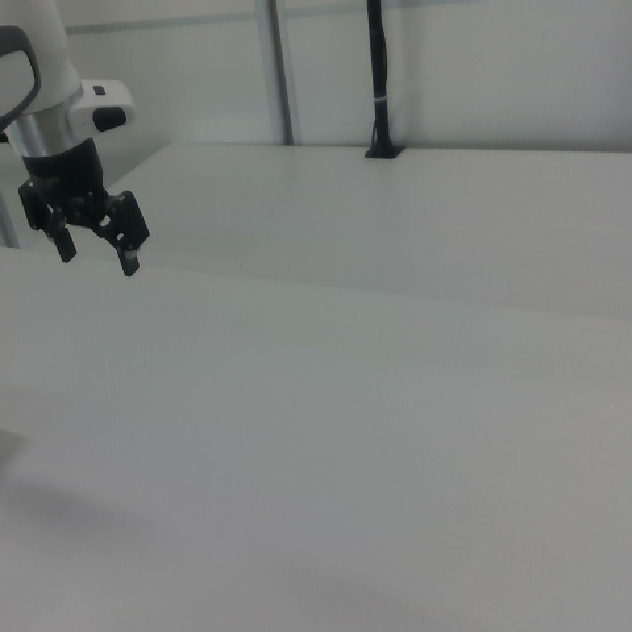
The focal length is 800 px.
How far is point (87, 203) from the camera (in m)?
0.843
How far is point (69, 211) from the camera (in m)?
0.867
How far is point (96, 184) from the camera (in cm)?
83.1
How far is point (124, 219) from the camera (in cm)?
83.0
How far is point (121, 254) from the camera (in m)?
0.874
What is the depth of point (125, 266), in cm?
88.5
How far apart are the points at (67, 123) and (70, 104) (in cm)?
1.8
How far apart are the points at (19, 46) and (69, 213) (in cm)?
22.2
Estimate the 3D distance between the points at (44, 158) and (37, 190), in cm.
3.9
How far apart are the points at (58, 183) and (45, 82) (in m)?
0.108
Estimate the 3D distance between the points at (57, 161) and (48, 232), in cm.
13.5
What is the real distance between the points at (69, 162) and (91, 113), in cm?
5.5
